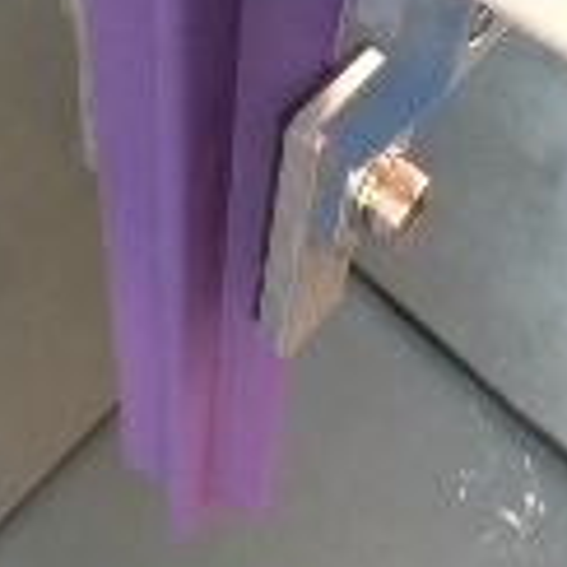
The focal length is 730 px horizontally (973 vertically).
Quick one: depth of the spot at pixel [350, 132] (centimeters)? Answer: 12.1 centimeters
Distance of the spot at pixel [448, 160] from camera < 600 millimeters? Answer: yes
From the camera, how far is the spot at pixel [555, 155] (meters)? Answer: 0.410 meters
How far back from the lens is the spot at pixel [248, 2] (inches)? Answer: 4.9 inches
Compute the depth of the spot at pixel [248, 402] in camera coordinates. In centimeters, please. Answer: 18.5 centimeters
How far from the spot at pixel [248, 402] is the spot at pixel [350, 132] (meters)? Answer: 0.078 meters
